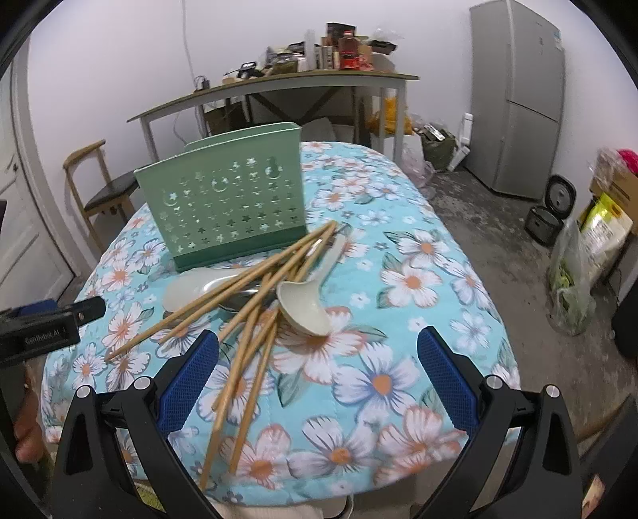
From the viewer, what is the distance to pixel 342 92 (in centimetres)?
148.1

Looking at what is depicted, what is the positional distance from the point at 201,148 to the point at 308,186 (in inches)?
9.03

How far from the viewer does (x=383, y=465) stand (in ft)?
0.44

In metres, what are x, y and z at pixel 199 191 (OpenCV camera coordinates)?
(-0.127, -0.079, 0.238)

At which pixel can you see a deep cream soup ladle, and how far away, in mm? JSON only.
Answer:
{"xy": [305, 306], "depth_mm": 215}

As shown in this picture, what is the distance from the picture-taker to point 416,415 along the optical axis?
152mm

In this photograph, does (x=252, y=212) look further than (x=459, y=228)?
No

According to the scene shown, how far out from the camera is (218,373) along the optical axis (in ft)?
0.60

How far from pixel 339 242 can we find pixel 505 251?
3.979 ft

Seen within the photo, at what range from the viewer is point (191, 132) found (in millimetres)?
1664

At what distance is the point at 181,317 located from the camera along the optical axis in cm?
22.4

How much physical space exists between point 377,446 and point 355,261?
192 millimetres

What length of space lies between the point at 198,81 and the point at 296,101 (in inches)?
29.36

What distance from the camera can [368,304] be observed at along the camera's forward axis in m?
0.23

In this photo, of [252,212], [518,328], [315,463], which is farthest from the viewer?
[518,328]

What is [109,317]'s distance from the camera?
0.740ft

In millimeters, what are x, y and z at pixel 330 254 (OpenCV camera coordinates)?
(16, -10, 274)

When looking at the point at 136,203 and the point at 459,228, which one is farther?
the point at 136,203
